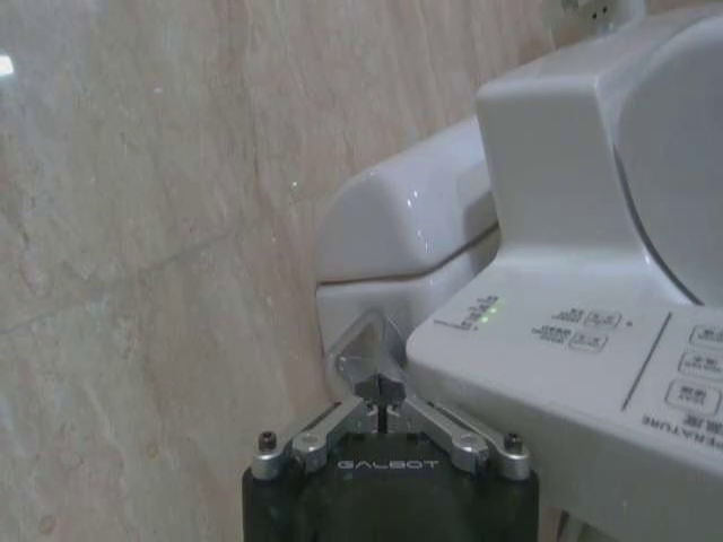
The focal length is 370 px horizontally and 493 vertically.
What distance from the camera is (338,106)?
0.434 metres

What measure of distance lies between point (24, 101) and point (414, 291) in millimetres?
310

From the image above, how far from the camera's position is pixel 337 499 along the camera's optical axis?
11.3cm

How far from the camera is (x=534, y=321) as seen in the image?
0.174 m

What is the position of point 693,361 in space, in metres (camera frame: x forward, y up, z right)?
(0.125, -0.022, 0.117)

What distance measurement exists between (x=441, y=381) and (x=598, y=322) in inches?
2.84

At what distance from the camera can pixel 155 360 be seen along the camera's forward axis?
0.321 m

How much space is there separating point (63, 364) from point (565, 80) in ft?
1.235

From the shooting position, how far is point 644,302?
0.521 feet

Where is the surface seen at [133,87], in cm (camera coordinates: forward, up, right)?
(31.3, 12.4, -19.7)

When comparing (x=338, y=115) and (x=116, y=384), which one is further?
(x=338, y=115)

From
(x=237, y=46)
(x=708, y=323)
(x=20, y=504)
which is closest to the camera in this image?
(x=708, y=323)

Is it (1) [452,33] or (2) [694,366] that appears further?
(1) [452,33]

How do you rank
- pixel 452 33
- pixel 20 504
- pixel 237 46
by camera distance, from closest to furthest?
pixel 20 504, pixel 237 46, pixel 452 33

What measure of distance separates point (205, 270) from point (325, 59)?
0.230 metres

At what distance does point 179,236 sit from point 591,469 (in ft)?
1.093

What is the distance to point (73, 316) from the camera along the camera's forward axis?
0.947ft

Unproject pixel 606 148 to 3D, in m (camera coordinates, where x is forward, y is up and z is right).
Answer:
(0.179, 0.049, 0.123)

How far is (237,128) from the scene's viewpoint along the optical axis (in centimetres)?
36.5

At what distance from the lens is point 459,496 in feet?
0.370

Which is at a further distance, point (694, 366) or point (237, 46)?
point (237, 46)

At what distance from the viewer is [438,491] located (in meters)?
0.115

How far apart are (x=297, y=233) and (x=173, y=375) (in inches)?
6.34
